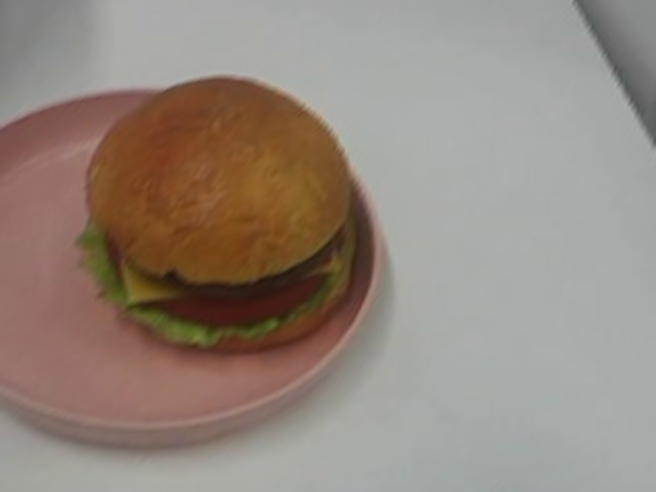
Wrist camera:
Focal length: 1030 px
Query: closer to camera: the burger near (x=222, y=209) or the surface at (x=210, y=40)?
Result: the burger near (x=222, y=209)
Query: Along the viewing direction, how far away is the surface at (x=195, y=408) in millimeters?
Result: 411 millimeters
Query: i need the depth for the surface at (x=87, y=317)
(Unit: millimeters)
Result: 441 millimeters
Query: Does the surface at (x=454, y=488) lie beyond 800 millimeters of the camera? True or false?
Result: false
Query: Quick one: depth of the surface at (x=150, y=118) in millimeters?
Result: 406 millimeters
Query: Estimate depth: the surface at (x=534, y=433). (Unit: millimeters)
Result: 423 millimeters
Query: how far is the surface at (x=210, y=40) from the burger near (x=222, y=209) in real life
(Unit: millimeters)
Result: 237 millimeters
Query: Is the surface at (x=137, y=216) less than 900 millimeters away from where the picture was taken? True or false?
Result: true
